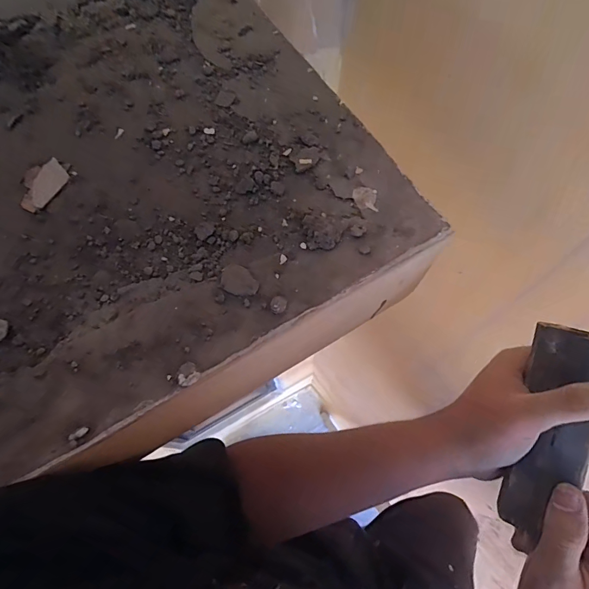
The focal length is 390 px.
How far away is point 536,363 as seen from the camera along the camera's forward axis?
9.94 inches

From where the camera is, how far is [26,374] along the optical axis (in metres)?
0.211

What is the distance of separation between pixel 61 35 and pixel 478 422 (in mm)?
429

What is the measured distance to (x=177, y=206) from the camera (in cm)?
25.7

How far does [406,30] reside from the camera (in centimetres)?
37.7

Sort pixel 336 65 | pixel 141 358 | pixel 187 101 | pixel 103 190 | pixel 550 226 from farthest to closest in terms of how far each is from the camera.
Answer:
pixel 336 65, pixel 550 226, pixel 187 101, pixel 103 190, pixel 141 358

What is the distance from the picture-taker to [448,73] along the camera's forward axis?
0.364 meters

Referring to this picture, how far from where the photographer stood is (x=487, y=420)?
251 mm

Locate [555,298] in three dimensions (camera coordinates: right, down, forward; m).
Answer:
(0.252, 0.003, 0.378)

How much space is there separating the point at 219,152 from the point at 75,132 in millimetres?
104

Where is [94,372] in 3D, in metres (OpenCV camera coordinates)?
(-0.109, 0.042, 0.212)

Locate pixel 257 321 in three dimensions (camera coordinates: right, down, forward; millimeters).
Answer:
(-21, 15, 225)

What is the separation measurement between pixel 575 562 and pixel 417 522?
1.833 ft

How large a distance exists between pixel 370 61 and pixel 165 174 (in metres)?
0.315

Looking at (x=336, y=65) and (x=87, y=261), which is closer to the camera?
(x=87, y=261)

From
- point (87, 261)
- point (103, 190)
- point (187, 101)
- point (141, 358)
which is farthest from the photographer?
point (187, 101)

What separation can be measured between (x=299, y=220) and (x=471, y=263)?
302 mm

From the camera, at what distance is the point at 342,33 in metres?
0.460

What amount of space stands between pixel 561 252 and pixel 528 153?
9.3 cm

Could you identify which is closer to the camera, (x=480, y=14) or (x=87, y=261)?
(x=87, y=261)

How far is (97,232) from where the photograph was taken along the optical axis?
249 mm

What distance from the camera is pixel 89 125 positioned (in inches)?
11.18

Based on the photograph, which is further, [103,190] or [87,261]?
[103,190]
